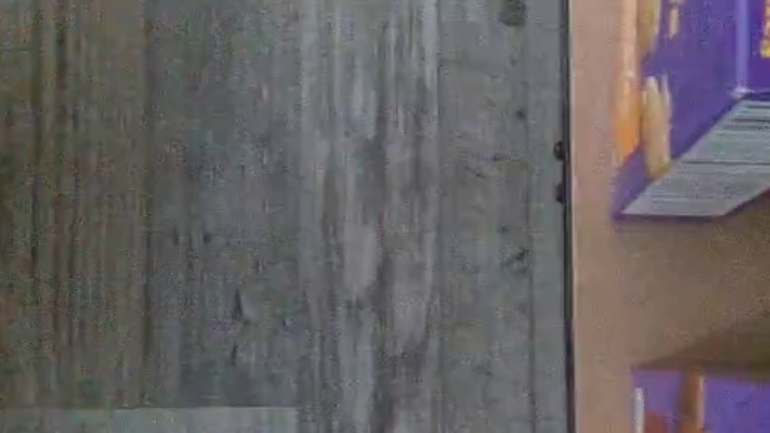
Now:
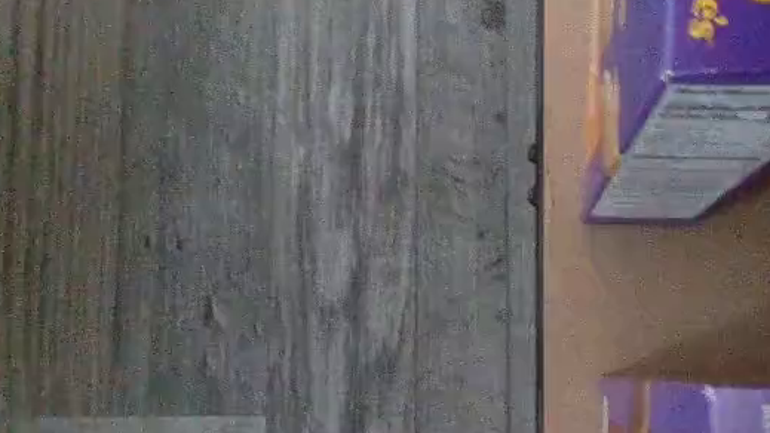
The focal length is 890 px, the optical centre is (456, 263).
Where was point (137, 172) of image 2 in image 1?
[163, 168]
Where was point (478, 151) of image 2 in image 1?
[499, 148]
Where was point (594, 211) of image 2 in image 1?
[627, 209]
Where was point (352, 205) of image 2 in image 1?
[377, 200]
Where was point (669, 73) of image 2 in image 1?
[744, 90]
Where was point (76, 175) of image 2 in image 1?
[103, 171]
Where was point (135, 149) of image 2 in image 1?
[161, 145]
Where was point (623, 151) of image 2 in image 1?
[675, 157]
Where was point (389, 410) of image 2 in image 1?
[416, 400]
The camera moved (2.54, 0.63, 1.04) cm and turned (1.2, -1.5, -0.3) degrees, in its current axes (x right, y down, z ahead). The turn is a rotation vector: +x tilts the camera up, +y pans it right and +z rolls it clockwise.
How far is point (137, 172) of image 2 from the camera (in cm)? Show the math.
Match in image 1: (163, 168)
Lens distortion: small
Without the rotation = (163, 168) rotated by (-1.2, 1.5, 0.3) degrees = (190, 186)
Shift in x = 190 - 137 = 53 px
Pixels from centre = 190 - 456 = -266 px
Depth = (focal length × move right - pixels from centre × move ahead) / shift = (890 × 2.54 - (-266) × 1.04) / 53 = (2260.6 - (-276.64)) / 53 = 2537.24 / 53 = 47.9 cm
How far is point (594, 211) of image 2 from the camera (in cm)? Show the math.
Match in image 1: (627, 209)
Lens distortion: small
Without the rotation = (627, 209) rotated by (-1.2, 1.5, 0.3) degrees = (651, 228)
Shift in x = 651 - 594 = 57 px
Pixels from centre = 651 - 456 = 195 px
Depth = (focal length × move right - pixels from centre × move ahead) / shift = (890 × 2.54 - 195 × 1.04) / 57 = (2260.6 - 202.8) / 57 = 2057.8 / 57 = 36.1 cm
